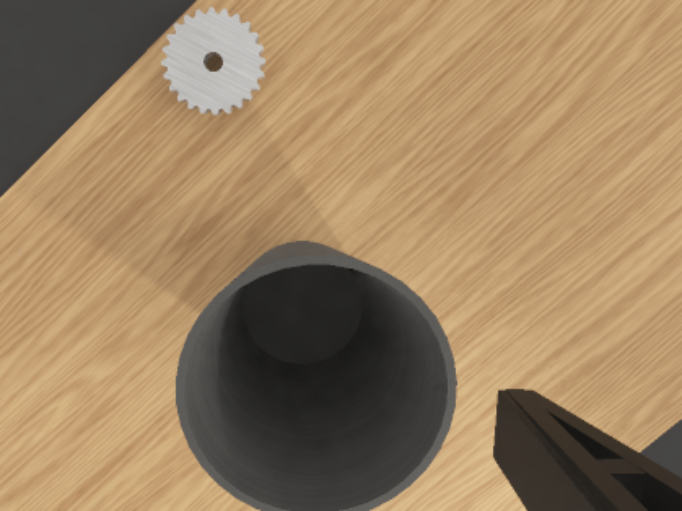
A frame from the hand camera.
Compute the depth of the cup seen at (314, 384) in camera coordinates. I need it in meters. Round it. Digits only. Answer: 0.28
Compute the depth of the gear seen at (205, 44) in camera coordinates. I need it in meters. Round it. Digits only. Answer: 0.26
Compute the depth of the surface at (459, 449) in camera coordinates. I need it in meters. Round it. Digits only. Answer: 0.32
